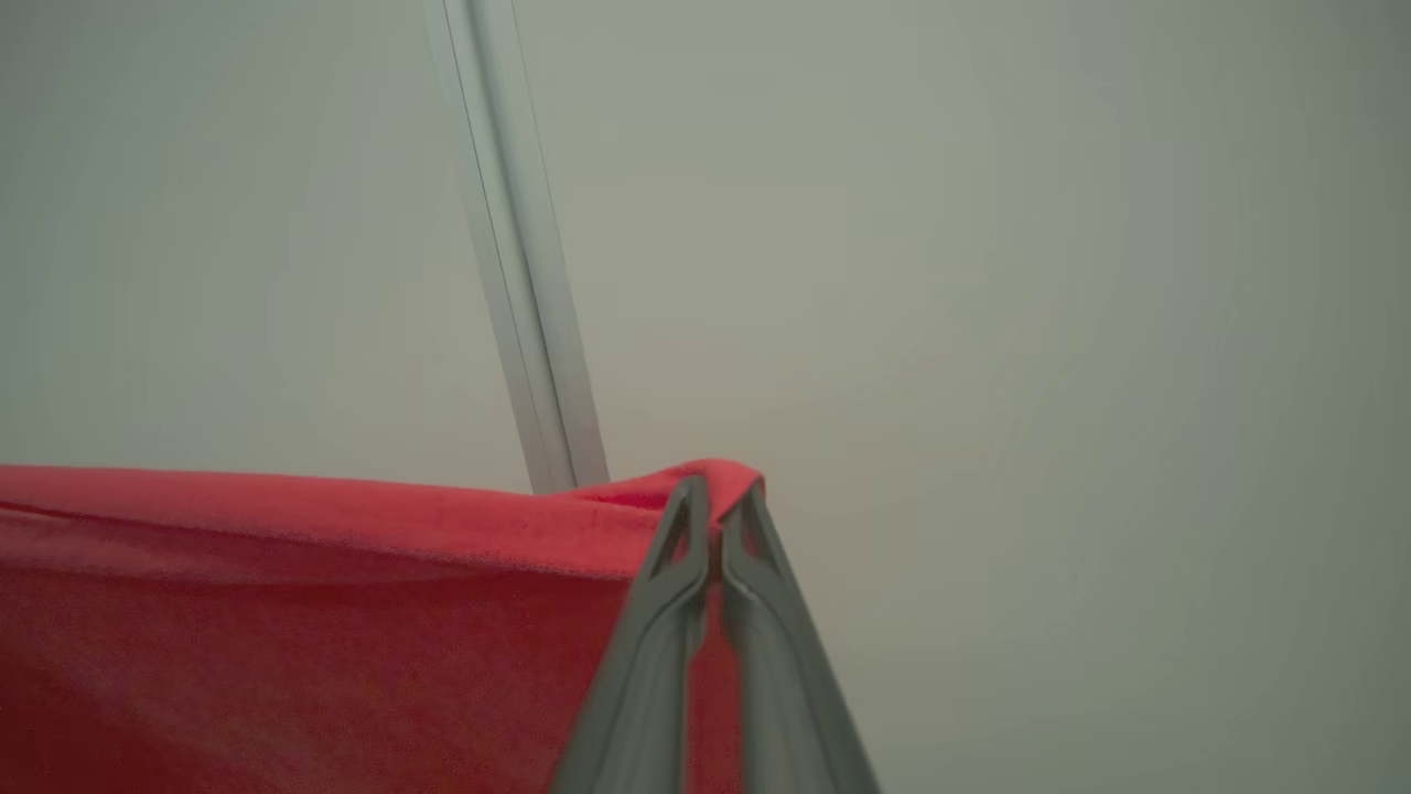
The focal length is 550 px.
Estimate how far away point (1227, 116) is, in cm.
35.4
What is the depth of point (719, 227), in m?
0.414
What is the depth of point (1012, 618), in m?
0.427
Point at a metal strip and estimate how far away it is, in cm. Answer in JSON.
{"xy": [472, 29], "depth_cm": 39.8}
